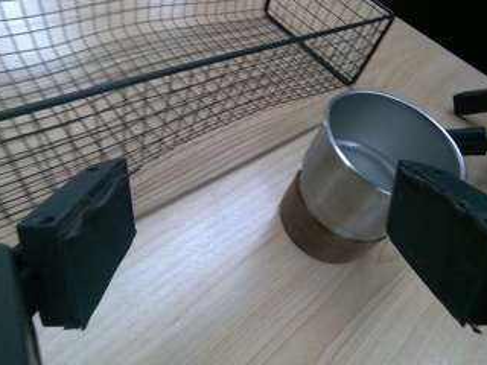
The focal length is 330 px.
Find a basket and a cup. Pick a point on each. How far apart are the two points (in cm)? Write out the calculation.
Basket: at (66, 84), depth ~ 25.7 cm
Cup: at (378, 133), depth ~ 21.4 cm
Offset in the image plane ~ 23.0 cm
Depth offset = 25.7 - 21.4 = 4.3 cm
Distance = sqrt(offset in the image plane**2 + depth offset**2) = sqrt(23.0**2 + 4.3**2) = 23.4 cm
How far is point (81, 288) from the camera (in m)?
0.073
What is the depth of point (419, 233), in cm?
8.9
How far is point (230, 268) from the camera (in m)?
0.202
